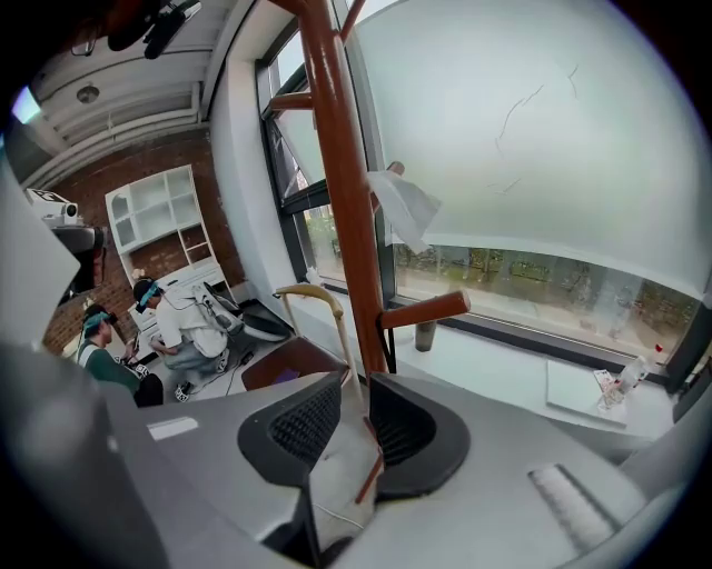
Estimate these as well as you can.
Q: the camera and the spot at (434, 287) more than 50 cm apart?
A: yes
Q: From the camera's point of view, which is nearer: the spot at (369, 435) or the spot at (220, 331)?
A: spot at (369, 435)
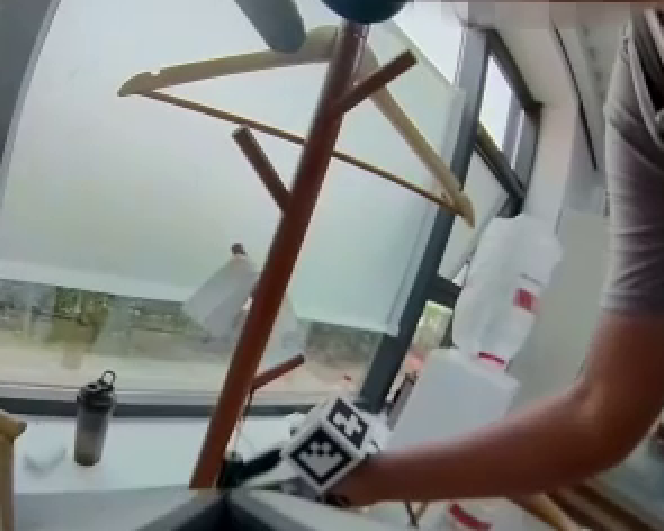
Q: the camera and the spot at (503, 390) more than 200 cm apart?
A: no
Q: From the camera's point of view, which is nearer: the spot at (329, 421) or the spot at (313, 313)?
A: spot at (329, 421)
